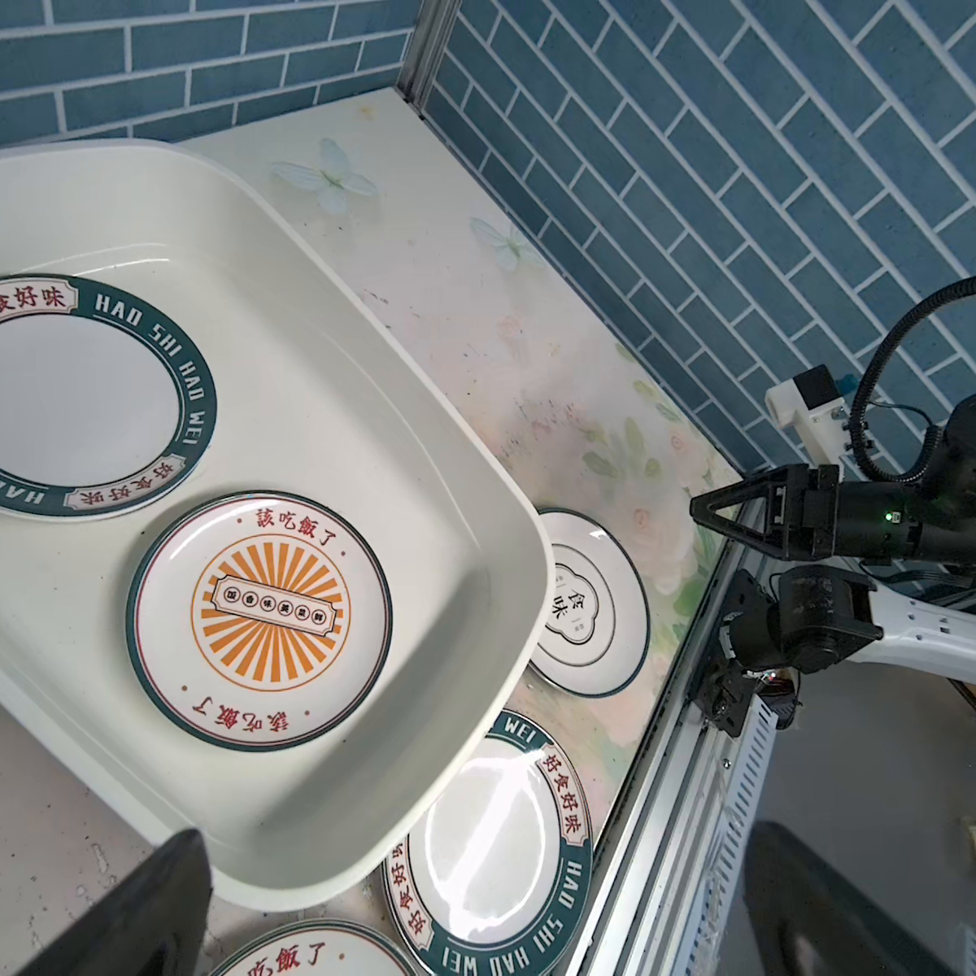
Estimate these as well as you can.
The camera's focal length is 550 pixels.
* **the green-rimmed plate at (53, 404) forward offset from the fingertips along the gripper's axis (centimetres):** 31.7
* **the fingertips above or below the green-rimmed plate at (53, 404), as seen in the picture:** below
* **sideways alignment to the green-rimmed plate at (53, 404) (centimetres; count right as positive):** -28.6
